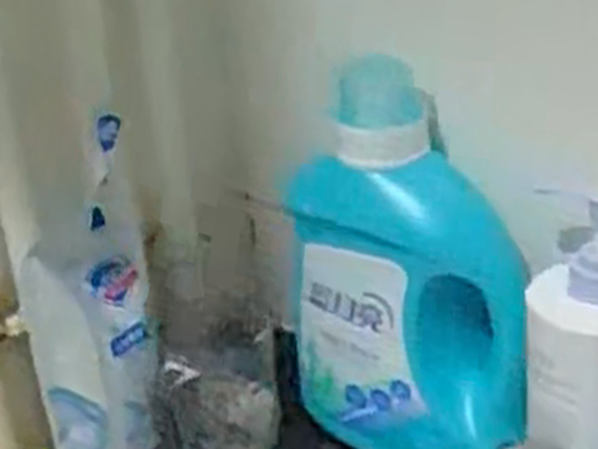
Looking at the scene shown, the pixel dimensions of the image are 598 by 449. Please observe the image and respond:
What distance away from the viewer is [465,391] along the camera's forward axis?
2.425 feet

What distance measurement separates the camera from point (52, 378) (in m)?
0.76

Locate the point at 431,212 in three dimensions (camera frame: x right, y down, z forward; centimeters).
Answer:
(8.3, -0.8, 72.4)

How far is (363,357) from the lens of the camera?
773mm

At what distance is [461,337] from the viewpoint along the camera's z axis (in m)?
0.73

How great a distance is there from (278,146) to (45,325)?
196 millimetres

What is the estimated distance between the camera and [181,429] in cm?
79.5

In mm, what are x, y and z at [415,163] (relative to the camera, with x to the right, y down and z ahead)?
(73, -38, 721)

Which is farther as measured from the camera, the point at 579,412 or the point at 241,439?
the point at 241,439

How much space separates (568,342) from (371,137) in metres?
0.17

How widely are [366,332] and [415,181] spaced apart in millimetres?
110

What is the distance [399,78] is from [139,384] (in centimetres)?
26.6

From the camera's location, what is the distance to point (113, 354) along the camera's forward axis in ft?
2.47

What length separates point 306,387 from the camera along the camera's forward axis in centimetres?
82.3

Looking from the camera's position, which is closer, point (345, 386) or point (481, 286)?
point (481, 286)

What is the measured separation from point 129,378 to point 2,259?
0.403 ft

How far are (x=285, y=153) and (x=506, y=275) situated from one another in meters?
0.17

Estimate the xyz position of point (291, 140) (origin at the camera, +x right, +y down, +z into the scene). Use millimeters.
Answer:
(-5, -57, 767)

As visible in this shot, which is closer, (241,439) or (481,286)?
(481,286)

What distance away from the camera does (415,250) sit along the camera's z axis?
0.72 metres

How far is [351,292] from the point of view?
2.488 feet
